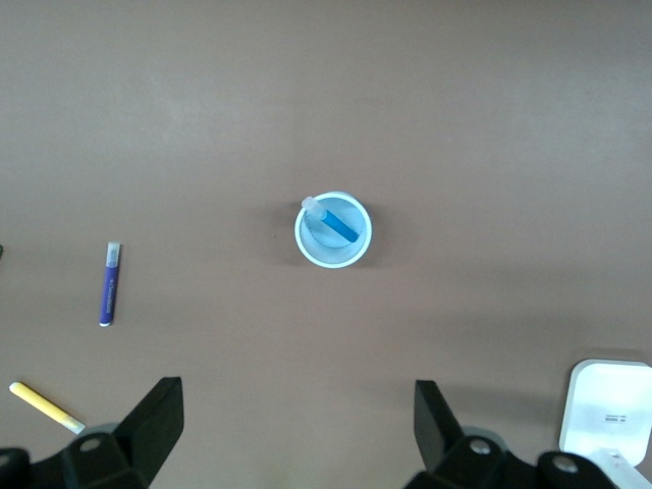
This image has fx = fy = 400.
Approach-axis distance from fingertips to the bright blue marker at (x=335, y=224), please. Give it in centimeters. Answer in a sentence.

For the fingertips to be even with the bright blue marker at (x=335, y=224), the arm must advance 34.4 cm.

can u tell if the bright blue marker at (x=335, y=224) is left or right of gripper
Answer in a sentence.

In this image, the bright blue marker at (x=335, y=224) sits on the gripper's right.

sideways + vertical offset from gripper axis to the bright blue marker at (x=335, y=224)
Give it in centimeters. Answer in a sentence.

Aligning the claw with the bright blue marker at (x=335, y=224) in the tool frame takes 2.3 cm to the right and 4.7 cm up.

